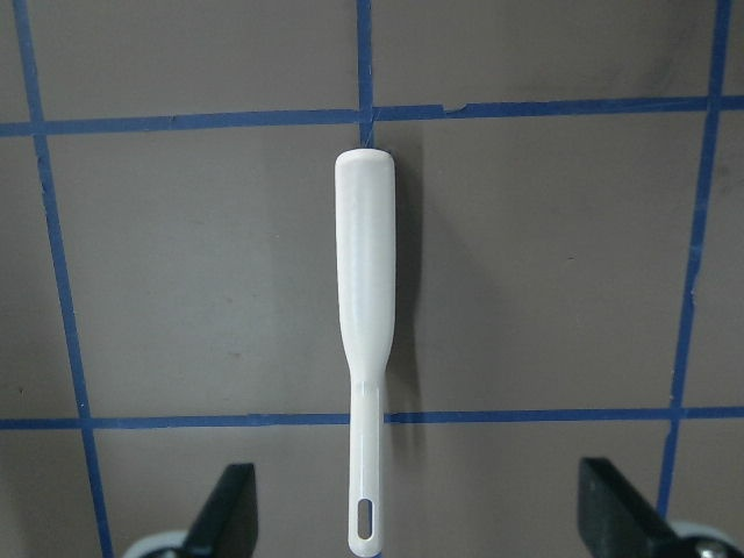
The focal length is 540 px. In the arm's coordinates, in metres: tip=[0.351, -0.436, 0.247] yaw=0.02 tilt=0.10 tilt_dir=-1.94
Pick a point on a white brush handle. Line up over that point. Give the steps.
White brush handle: at (365, 173)
Where the gripper would land: (403, 293)
Gap right in the picture ≈ -0.023 m
Gap up in the picture ≈ 0.090 m
Picture right, in the arm's axes = (cos(yaw), sin(yaw)) = (cos(0.02), sin(0.02)) = (1.000, 0.020)
Picture up, in the arm's axes = (-sin(yaw), cos(yaw)) = (-0.020, 1.000)
Move = gap right × picture right + gap up × picture up = -0.023 × (1.000, 0.020) + 0.090 × (-0.020, 1.000) = (-0.025, 0.090) m
New position = tip + move = (0.351, -0.436) + (-0.025, 0.090) = (0.326, -0.346) m
Distance to move = √((-0.025)² + 0.090²) = 0.093 m
Lined up before moving (within 0.02 m)? 0.093 ≥ 0.02, so no
